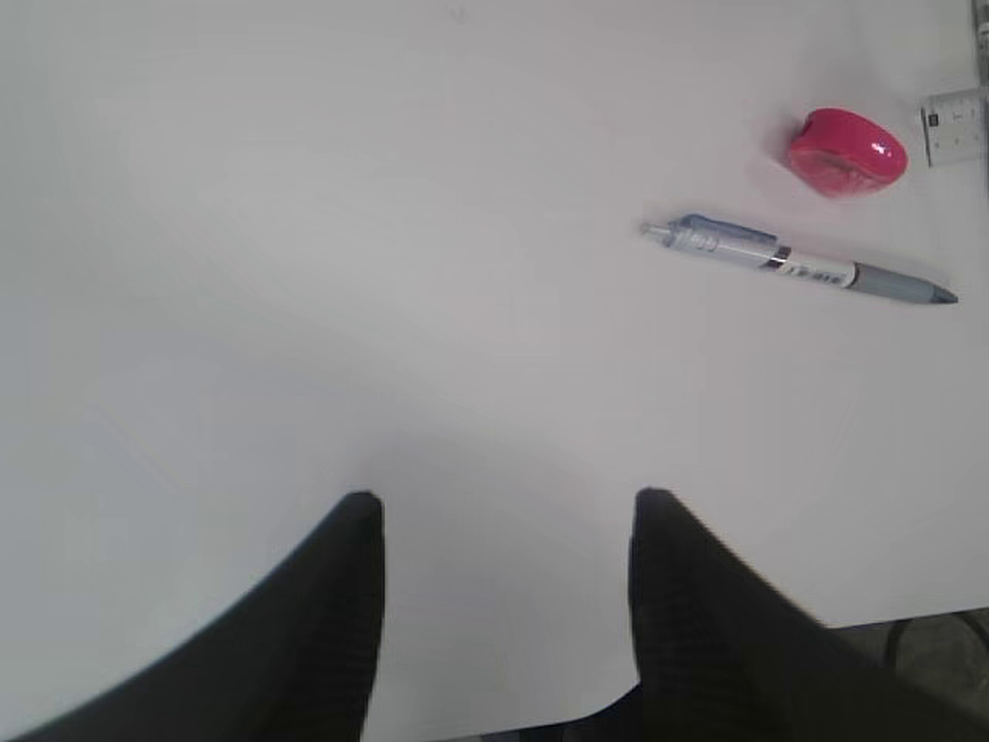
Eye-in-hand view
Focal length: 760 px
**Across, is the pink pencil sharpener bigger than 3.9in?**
No.

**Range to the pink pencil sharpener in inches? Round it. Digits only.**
12

